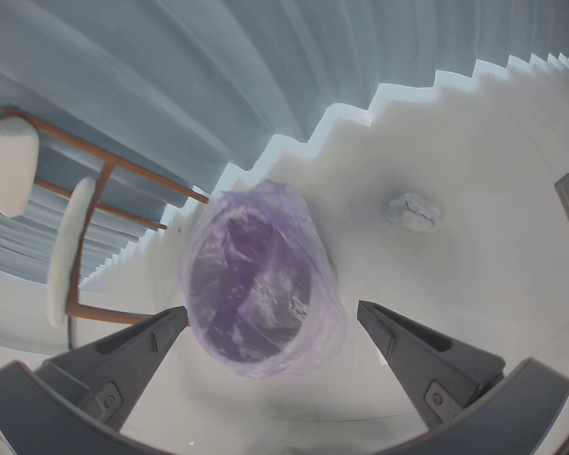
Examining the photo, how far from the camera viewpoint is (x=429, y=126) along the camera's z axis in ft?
1.24

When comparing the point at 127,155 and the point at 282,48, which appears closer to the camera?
the point at 282,48

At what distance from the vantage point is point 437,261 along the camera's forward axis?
31.3 cm

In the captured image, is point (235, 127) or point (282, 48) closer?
point (282, 48)

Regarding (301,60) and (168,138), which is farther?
(168,138)

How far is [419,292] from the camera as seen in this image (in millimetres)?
312

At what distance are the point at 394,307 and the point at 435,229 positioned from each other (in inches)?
7.20

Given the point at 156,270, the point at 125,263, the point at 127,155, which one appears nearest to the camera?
the point at 127,155

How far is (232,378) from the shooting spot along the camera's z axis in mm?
399

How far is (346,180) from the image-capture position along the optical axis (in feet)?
1.48

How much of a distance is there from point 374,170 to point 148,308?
94.3cm

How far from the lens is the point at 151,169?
0.47 meters

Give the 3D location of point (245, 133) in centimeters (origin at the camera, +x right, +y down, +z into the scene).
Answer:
(-11.3, -27.8, 49.8)

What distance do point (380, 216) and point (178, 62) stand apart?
1.862ft

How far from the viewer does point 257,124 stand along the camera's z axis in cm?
51.2

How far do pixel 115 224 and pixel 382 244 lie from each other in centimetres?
104.3

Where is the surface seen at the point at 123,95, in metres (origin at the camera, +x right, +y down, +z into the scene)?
(-0.398, -0.326, 0.294)

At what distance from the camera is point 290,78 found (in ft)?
1.19

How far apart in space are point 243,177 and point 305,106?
0.30 m

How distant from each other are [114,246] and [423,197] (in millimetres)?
1449

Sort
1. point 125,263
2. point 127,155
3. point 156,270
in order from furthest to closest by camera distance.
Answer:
point 125,263, point 156,270, point 127,155

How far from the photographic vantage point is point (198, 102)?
0.36 meters

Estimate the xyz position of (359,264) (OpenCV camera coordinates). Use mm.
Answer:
(163, 82, 389)
